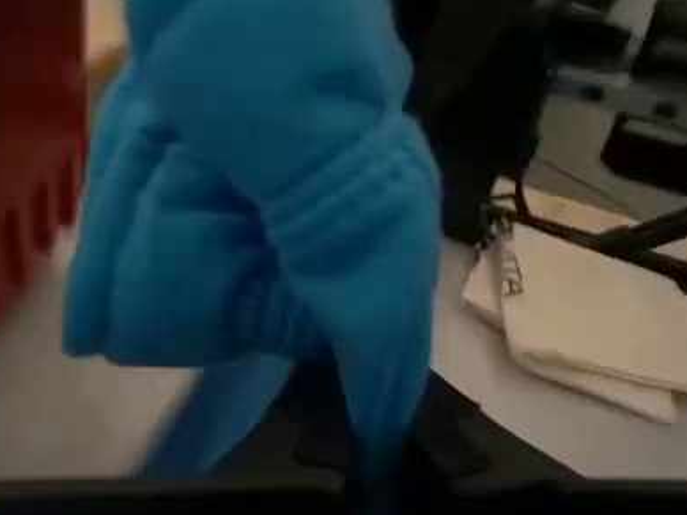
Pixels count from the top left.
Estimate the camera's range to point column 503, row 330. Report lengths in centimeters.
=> That's 47.2 cm.
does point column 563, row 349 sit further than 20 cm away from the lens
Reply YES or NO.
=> YES
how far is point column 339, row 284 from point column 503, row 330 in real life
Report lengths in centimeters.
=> It comes to 41.1 cm.
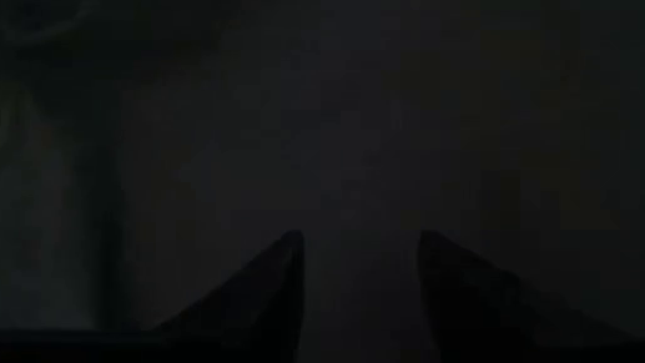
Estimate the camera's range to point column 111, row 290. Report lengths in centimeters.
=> That's 18.3 cm.
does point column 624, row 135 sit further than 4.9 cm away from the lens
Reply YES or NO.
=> YES
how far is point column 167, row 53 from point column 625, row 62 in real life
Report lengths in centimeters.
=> It comes to 18.2 cm.
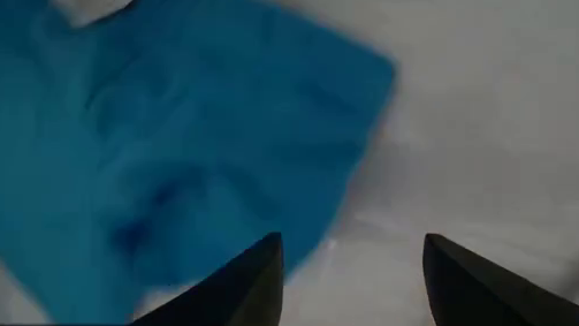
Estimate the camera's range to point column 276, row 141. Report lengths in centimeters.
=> That's 20.1 cm.
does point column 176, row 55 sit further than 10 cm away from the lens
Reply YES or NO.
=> YES
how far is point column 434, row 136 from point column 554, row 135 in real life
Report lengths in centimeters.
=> It comes to 5.1 cm.
